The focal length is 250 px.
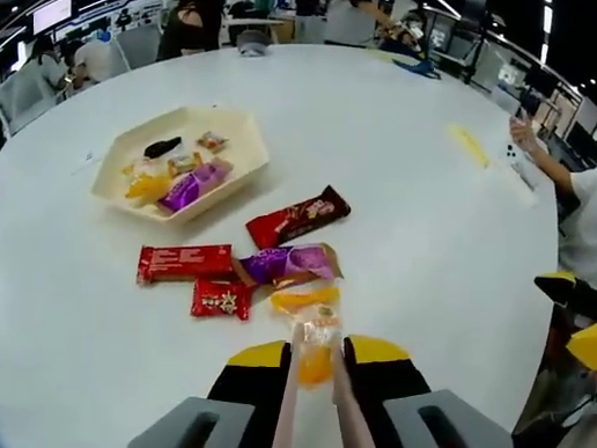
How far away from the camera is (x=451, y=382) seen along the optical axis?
5.52 inches

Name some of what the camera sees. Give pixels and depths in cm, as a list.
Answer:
- table [420, 207]: 26.7 cm
- orange snack [314, 346]: 14.0 cm
- tray [238, 127]: 30.2 cm

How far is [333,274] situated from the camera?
0.614 ft

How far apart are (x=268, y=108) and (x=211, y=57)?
0.511 m

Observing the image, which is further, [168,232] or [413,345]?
[168,232]

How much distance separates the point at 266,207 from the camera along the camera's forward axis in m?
0.239

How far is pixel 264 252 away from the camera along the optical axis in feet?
0.612

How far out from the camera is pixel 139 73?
55.8 cm

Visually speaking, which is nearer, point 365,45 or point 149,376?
point 149,376

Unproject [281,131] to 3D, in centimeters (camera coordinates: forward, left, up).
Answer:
(33.7, 2.5, 13.3)

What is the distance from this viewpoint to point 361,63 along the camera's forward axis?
2.543 feet

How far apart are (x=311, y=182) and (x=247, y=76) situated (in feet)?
1.321

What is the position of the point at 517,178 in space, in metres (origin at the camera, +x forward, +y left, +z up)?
(0.384, -0.496, 0.105)

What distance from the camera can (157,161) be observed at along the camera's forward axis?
0.856 feet

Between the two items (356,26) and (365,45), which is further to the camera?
(365,45)

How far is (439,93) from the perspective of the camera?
0.700 m

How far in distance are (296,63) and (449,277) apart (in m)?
0.711

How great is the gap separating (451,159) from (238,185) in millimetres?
363
